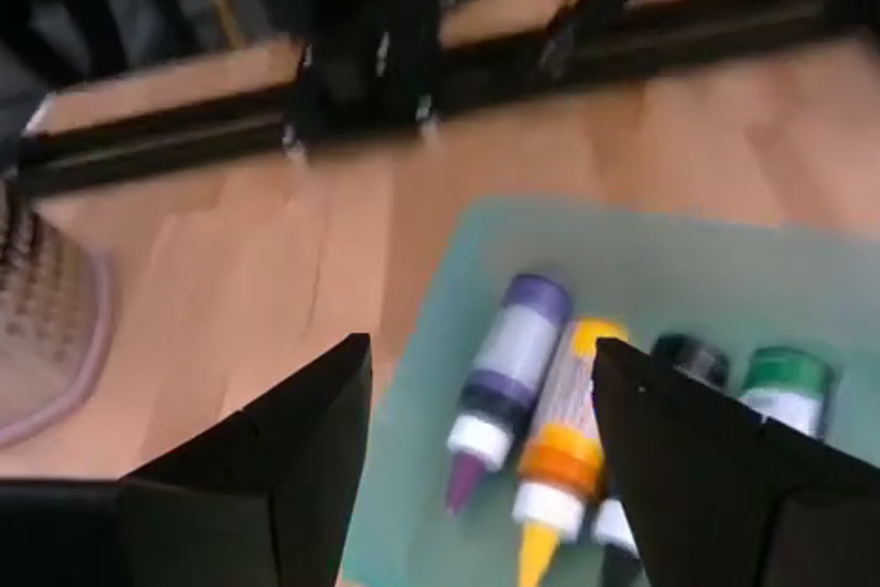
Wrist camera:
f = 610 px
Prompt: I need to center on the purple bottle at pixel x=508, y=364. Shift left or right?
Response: right

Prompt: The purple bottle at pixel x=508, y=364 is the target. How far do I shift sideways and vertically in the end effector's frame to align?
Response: right: 29 mm, down: 87 mm

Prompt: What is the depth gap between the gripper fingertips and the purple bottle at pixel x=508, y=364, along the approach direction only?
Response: ~151 mm

